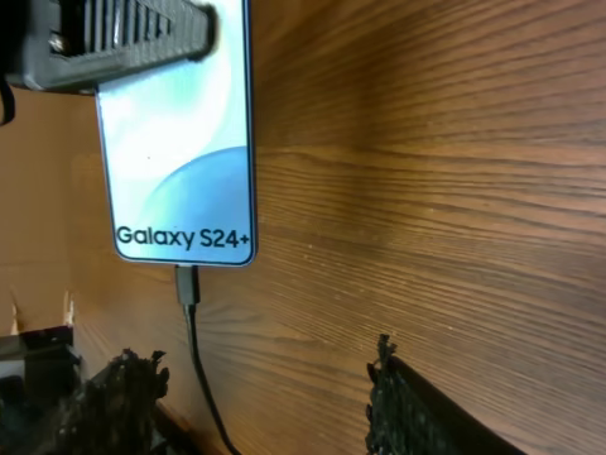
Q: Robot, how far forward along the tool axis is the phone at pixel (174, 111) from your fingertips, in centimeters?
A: 11.8 cm
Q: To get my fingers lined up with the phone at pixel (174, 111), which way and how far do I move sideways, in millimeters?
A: left: 43 mm
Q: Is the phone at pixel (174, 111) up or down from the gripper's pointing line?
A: up
